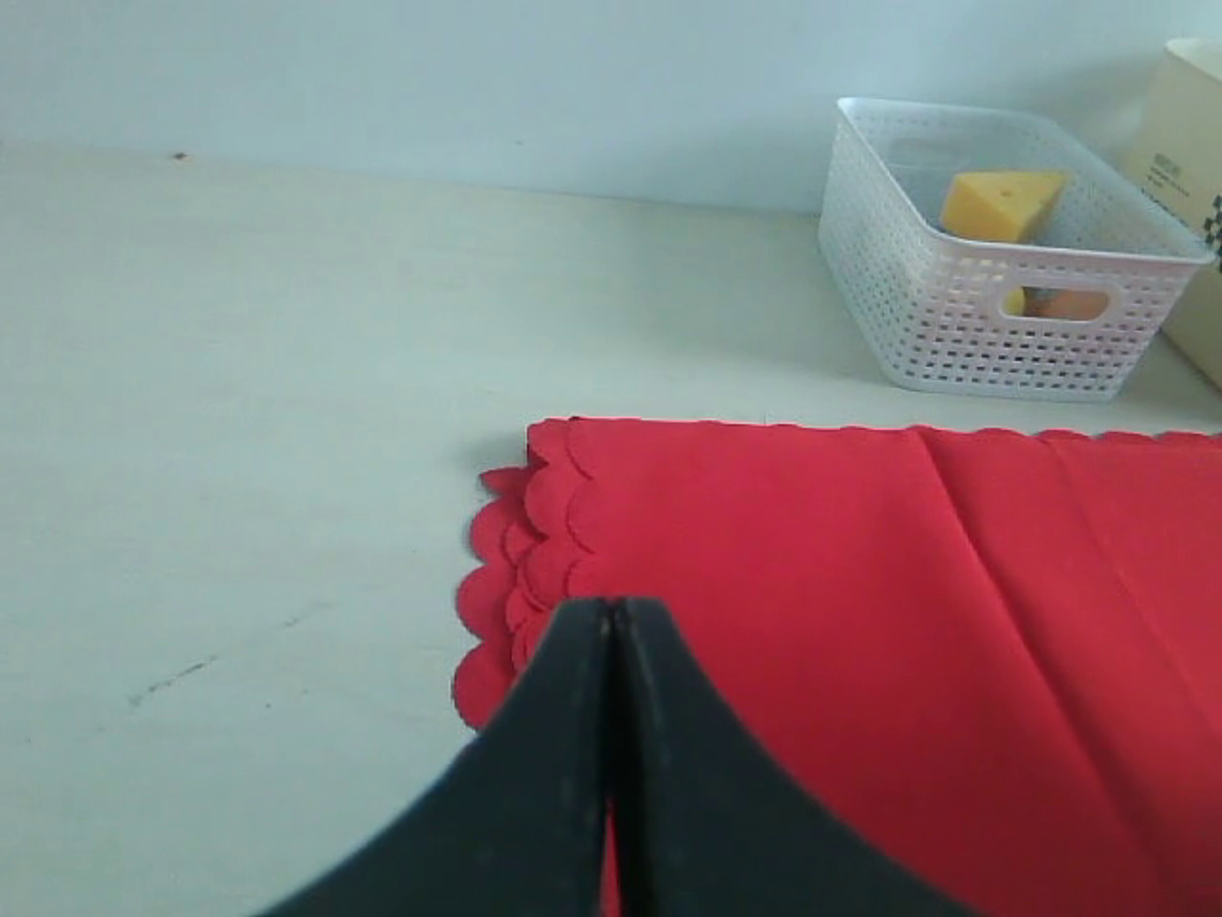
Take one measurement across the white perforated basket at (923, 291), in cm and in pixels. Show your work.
Real size: about 22.0 cm
Opposite edges: (820, 238), (1195, 270)
Apparent size = sqrt((1195 - 820)^2 + (270 - 238)^2) = 376 px
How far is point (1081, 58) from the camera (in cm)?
61.8
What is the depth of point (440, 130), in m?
0.64
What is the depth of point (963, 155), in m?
0.63
